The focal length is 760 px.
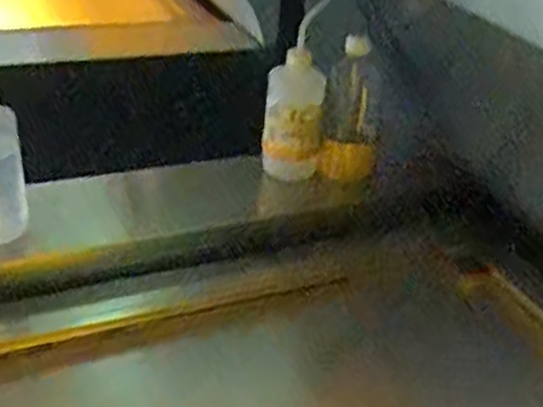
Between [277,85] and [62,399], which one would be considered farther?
[277,85]

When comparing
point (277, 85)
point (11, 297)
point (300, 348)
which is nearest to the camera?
point (11, 297)

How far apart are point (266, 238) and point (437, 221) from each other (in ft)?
0.740

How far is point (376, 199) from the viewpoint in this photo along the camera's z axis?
1.002 m

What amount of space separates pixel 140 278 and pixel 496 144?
48.3cm

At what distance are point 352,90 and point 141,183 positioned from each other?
306 millimetres

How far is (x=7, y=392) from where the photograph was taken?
0.827 m

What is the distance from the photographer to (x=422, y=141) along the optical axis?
996mm

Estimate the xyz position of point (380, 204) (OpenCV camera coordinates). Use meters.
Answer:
(0.143, 0.001, 0.993)

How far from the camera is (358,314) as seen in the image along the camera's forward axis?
940 millimetres

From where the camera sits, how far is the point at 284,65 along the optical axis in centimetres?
101.6

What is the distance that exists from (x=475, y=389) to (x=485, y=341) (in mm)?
61

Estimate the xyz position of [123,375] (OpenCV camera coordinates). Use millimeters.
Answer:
(-164, 192, 868)

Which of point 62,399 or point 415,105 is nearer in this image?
point 62,399

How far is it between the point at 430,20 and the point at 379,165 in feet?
0.648

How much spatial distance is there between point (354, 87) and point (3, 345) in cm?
52.6

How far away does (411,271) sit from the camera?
95.6cm

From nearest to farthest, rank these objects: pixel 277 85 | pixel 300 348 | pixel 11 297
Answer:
pixel 11 297 < pixel 300 348 < pixel 277 85

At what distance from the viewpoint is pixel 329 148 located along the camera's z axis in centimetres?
103.8

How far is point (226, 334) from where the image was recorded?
90.5 centimetres

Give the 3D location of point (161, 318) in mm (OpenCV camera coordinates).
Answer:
(-123, 129, 871)

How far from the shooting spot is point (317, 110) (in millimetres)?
1016
